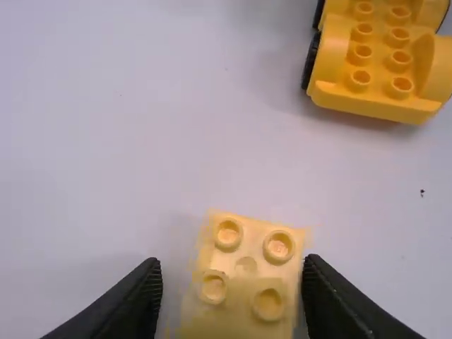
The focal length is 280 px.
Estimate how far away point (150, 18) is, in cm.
16.9
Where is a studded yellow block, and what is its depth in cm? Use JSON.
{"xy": [242, 294], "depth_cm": 8.1}
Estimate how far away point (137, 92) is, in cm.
14.2
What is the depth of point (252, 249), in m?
0.087
